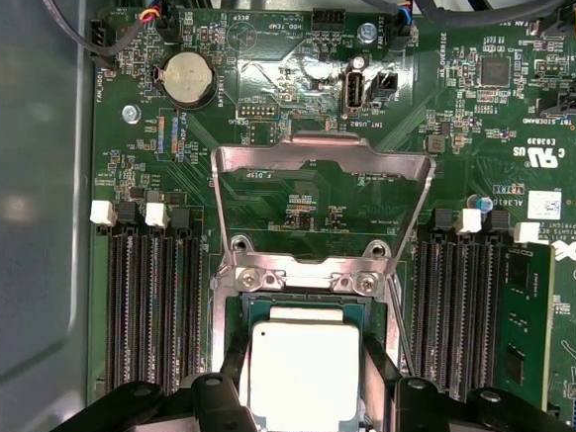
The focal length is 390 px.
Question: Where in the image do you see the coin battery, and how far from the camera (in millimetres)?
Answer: (190, 80), 155 mm

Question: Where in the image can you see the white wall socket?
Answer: This photo doesn't show any white wall socket.

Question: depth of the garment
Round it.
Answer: I don't see any garment in this image.

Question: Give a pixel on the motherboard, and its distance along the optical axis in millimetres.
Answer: (484, 121), 160 mm

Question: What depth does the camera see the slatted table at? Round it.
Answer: I don't see the slatted table anywhere in the frame.

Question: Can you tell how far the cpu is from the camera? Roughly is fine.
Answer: Approximately 152 mm

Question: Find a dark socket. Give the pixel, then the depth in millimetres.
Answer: (297, 298), 159 mm

